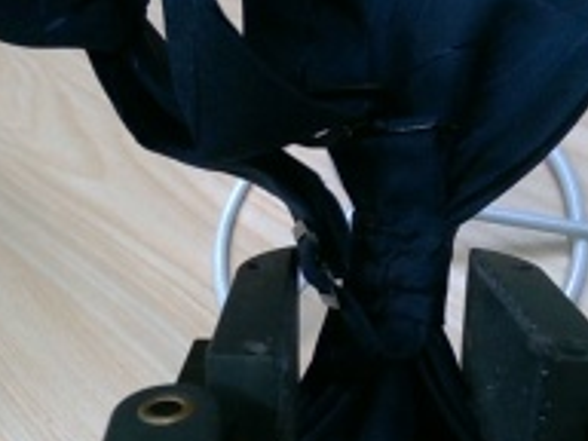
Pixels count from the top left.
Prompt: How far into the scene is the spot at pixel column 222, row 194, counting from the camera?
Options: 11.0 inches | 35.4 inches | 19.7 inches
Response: 11.0 inches

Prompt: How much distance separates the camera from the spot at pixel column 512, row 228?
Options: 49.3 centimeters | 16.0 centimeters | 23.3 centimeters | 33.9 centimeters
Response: 23.3 centimeters

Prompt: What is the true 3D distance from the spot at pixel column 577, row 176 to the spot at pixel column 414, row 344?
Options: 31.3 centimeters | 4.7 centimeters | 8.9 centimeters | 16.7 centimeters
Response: 16.7 centimeters

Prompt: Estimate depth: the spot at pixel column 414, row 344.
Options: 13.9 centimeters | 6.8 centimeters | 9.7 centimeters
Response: 9.7 centimeters

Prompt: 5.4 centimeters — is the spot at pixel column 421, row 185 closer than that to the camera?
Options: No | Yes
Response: No

